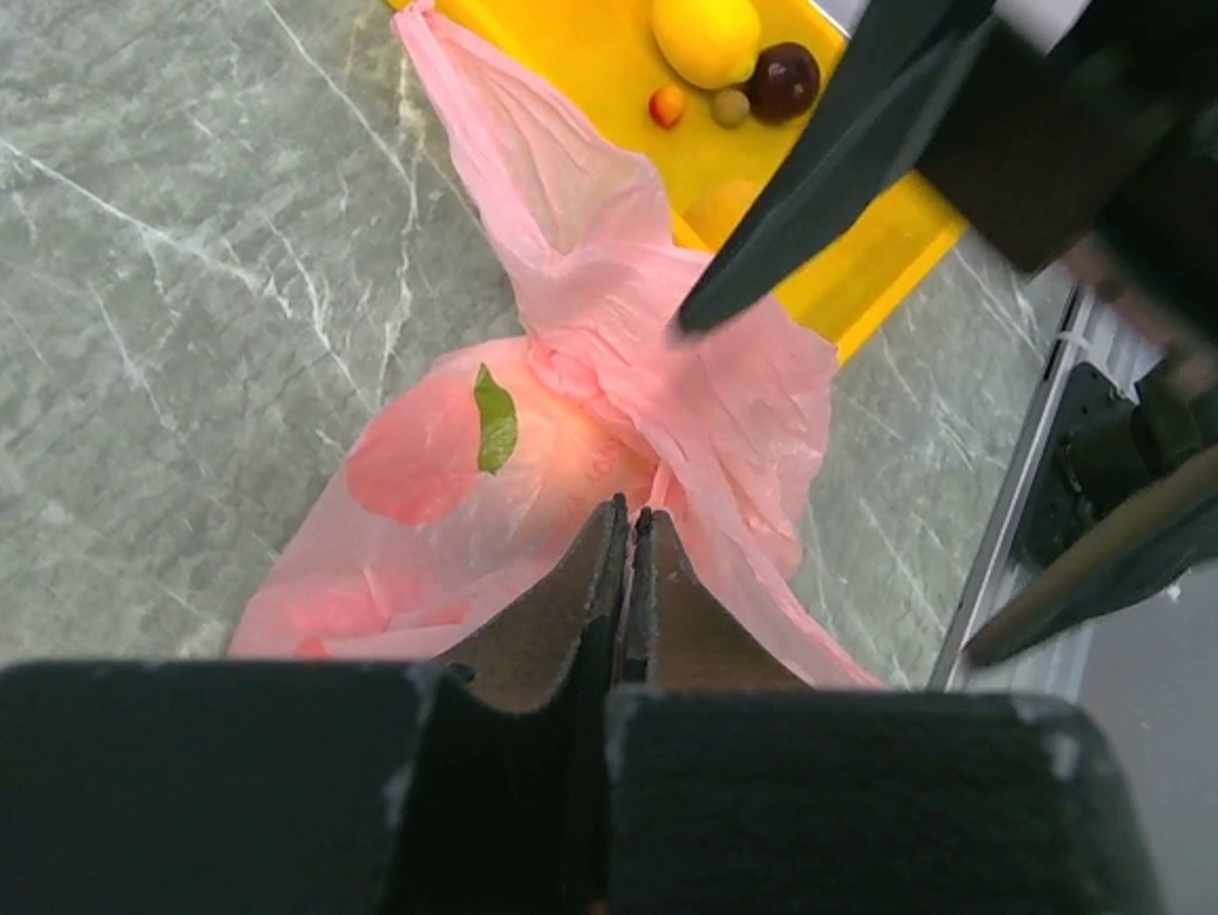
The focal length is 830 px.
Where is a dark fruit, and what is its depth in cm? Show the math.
Position in the image: (784, 85)
Opposite edges: (749, 98), (817, 64)
Size in the image = √((817 - 749)² + (98 - 64)²) = 76 px
Physical size ≈ 5.2 cm
Depth = focal length · physical size / size in the image = 830 · 5.2 / 76 = 56.8 cm
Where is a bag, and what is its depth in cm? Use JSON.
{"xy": [460, 496], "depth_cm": 33.1}
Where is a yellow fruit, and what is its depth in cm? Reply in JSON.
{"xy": [713, 216], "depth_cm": 47.0}
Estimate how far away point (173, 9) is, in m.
0.426
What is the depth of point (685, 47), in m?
0.536
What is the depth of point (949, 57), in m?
0.151
